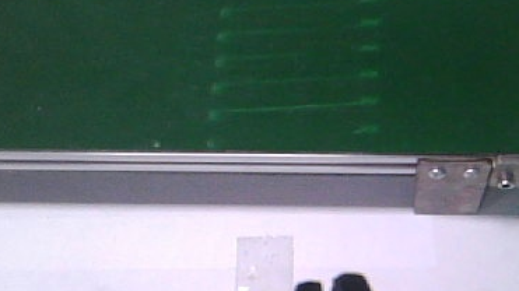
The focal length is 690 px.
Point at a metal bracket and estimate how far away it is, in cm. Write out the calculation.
Location: (451, 185)
Opposite edges: (416, 186), (486, 186)
Span in the image = 486 − 416 = 70 px
True span ≈ 3.3 cm
Depth = focal length × true span / span in the image = 690 × 3.3 / 70 = 32.5 cm
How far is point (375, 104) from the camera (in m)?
0.32
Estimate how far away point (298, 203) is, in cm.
37.7
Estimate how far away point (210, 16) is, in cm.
34.8
